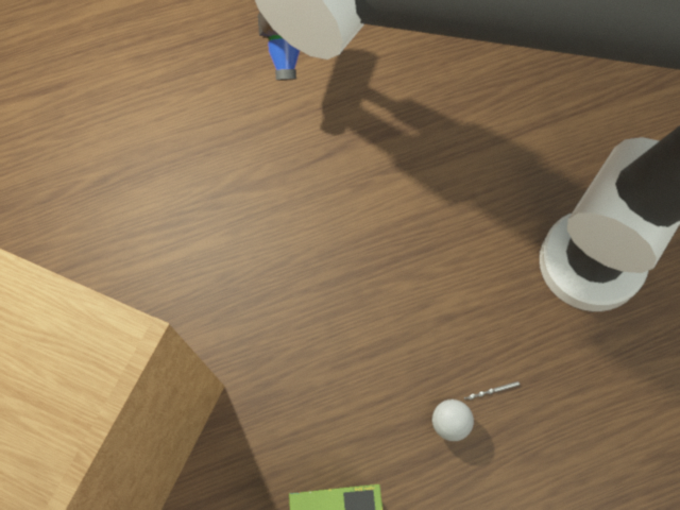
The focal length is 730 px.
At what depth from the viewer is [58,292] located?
0.74m

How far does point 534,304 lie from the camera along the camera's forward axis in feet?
3.32

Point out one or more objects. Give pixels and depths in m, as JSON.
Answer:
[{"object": "ball", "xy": [453, 420], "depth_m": 0.905}]

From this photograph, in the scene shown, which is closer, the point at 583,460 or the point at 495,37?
the point at 495,37

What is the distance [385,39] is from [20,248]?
657 millimetres

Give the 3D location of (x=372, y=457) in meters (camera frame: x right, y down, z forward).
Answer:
(0.042, 0.262, 0.942)

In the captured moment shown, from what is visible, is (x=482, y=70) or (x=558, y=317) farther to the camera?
(x=482, y=70)

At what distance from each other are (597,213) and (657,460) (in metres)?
0.35

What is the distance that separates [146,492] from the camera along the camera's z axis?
2.782 feet

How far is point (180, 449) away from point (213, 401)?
80 millimetres

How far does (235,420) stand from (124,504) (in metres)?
0.20

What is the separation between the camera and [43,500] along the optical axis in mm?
661

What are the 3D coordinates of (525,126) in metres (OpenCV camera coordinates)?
(0.286, -0.197, 1.120)

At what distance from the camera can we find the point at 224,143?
113.2 centimetres

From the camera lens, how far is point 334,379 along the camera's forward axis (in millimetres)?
983

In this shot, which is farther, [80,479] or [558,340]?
[558,340]

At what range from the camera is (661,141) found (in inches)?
29.15

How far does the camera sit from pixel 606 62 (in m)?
1.16
